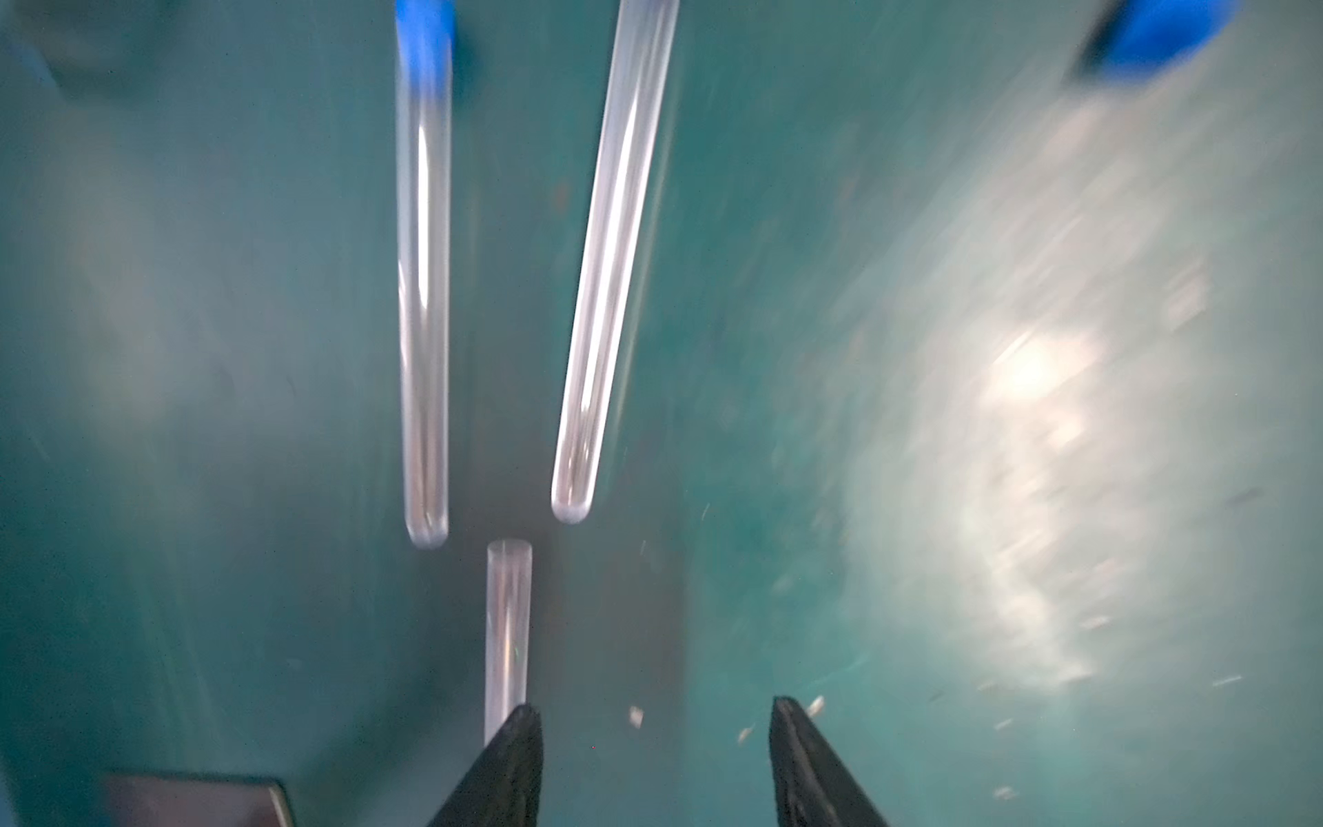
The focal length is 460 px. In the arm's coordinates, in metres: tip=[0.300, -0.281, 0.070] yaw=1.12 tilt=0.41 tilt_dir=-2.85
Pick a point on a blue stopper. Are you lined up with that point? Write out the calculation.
Blue stopper: pixel (1160, 32)
Where the gripper would land: (703, 586)
Offset right in the picture: about 0.096 m
Offset up in the picture: about 0.131 m
Picture right, in the arm's axes = (cos(yaw), sin(yaw)) = (cos(1.12), sin(1.12)) = (0.436, 0.900)
Picture up, in the arm's axes = (-sin(yaw), cos(yaw)) = (-0.900, 0.436)
Move = offset right * picture right + offset up * picture up = 0.096 * (0.436, 0.900) + 0.131 * (-0.900, 0.436) = (-0.076, 0.144) m
New position = tip + move = (0.300, -0.281) + (-0.076, 0.144) = (0.224, -0.137) m
Length of the move = sqrt((-0.076)^2 + 0.144^2) = 0.163 m
Lined up (within 0.02 m)? 0.163 >= 0.02, so no
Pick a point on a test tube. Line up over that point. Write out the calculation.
Test tube: pixel (645, 27)
Where the gripper would land: (703, 586)
Offset right in the picture: about -0.018 m
Offset up in the picture: about 0.150 m
Picture right, in the arm's axes = (cos(yaw), sin(yaw)) = (cos(1.12), sin(1.12)) = (0.436, 0.900)
Picture up, in the arm's axes = (-sin(yaw), cos(yaw)) = (-0.900, 0.436)
Move = offset right * picture right + offset up * picture up = -0.018 * (0.436, 0.900) + 0.150 * (-0.900, 0.436) = (-0.143, 0.049) m
New position = tip + move = (0.300, -0.281) + (-0.143, 0.049) = (0.157, -0.232) m
Length of the move = sqrt((-0.143)^2 + 0.049^2) = 0.151 m
Lined up before the move (within 0.02 m)? 0.151 >= 0.02, so no
